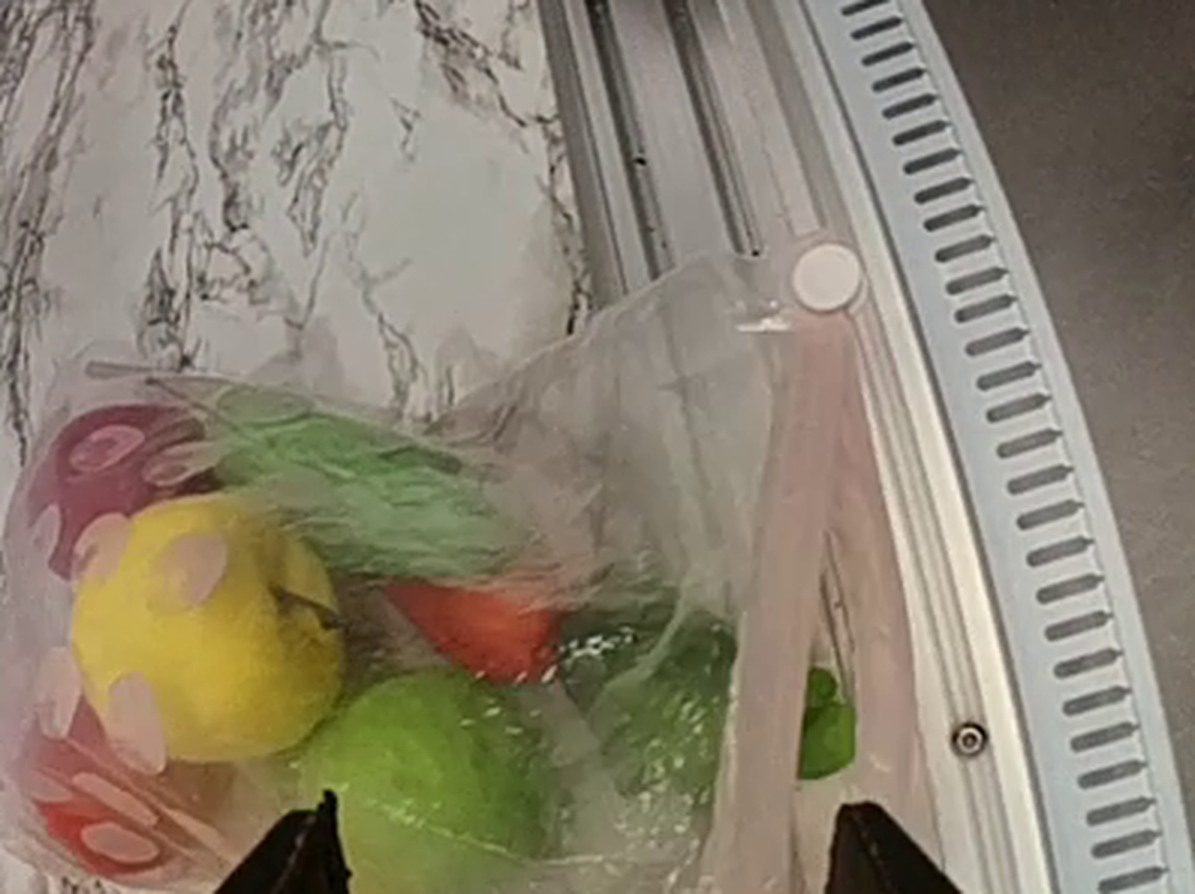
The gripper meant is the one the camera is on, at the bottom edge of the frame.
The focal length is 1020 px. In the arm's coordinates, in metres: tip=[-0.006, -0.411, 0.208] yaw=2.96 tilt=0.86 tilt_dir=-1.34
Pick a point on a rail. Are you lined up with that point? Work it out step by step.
Rail: pixel (630, 100)
Spot straight below the gripper: (886, 726)
Error right in the picture ≈ -0.073 m
Error up in the picture ≈ 0.218 m
Picture right, in the arm's axes = (cos(yaw), sin(yaw)) = (cos(2.96), sin(2.96)) = (-0.984, 0.181)
Picture up, in the arm's axes = (-sin(yaw), cos(yaw)) = (-0.181, -0.984)
Move = error right × picture right + error up × picture up = -0.073 × (-0.984, 0.181) + 0.218 × (-0.181, -0.984) = (0.032, -0.228) m
Goal = tip + move = (-0.006, -0.411) + (0.032, -0.228) = (0.026, -0.639) m
Length of the move = √(0.032² + (-0.228)²) = 0.230 m
Lined up (within 0.02 m)? 0.230 ≥ 0.02, so no
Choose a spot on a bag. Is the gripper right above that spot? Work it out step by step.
Bag: pixel (630, 383)
Spot straight below the gripper: (886, 726)
Error right in the picture ≈ -0.074 m
Error up in the picture ≈ 0.111 m
Picture right, in the arm's axes = (cos(yaw), sin(yaw)) = (cos(2.96), sin(2.96)) = (-0.984, 0.181)
Picture up, in the arm's axes = (-sin(yaw), cos(yaw)) = (-0.181, -0.984)
Move = error right × picture right + error up × picture up = -0.074 × (-0.984, 0.181) + 0.111 × (-0.181, -0.984) = (0.053, -0.123) m
Goal = tip + move = (-0.006, -0.411) + (0.053, -0.123) = (0.047, -0.534) m
Length of the move = √(0.053² + (-0.123)²) = 0.134 m
Lined up (within 0.02 m)? 0.134 ≥ 0.02, so no
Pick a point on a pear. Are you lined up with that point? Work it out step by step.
Pear: pixel (450, 778)
Spot straight below the gripper: (886, 726)
Error right in the picture ≈ -0.111 m
Error up in the picture ≈ -0.010 m
Picture right, in the arm's axes = (cos(yaw), sin(yaw)) = (cos(2.96), sin(2.96)) = (-0.984, 0.181)
Picture up, in the arm's axes = (-sin(yaw), cos(yaw)) = (-0.181, -0.984)
Move = error right × picture right + error up × picture up = -0.111 × (-0.984, 0.181) + (-0.010) × (-0.181, -0.984) = (0.111, -0.010) m
Goal = tip + move = (-0.006, -0.411) + (0.111, -0.010) = (0.105, -0.421) m
Length of the move = √(0.111² + (-0.010)²) = 0.111 m
Lined up (within 0.02 m)? 0.111 ≥ 0.02, so no
